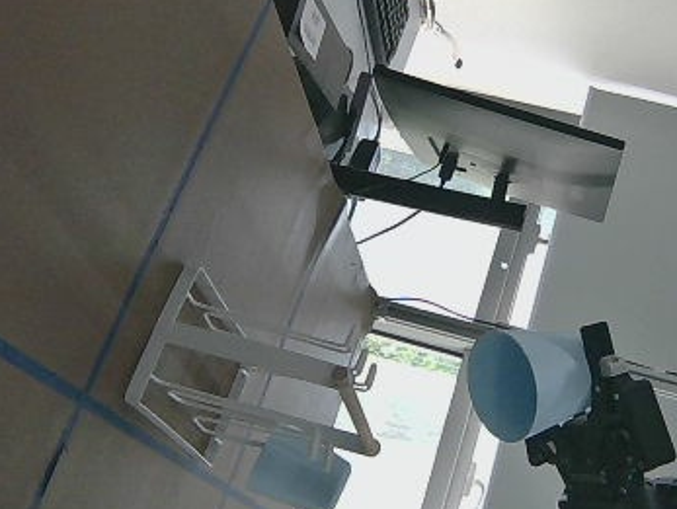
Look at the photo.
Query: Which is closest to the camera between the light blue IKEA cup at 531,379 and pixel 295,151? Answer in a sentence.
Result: From the camera's viewpoint, the closer of the light blue IKEA cup at 531,379 and pixel 295,151 is the light blue IKEA cup at 531,379.
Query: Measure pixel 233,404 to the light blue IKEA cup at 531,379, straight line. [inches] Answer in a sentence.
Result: As the crow flies, pixel 233,404 to the light blue IKEA cup at 531,379 is 11.5 inches.
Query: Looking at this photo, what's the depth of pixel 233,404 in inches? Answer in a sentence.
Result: Relative to the camera, pixel 233,404 sits at a depth of 32.6 inches.
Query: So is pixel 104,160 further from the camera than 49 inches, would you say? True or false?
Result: False.
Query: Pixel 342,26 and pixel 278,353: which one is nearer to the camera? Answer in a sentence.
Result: In this photo, of pixel 342,26 and pixel 278,353, the one closer to the camera is pixel 278,353.
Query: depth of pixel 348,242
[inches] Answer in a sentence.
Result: The camera sees pixel 348,242 at a depth of 51.1 inches.
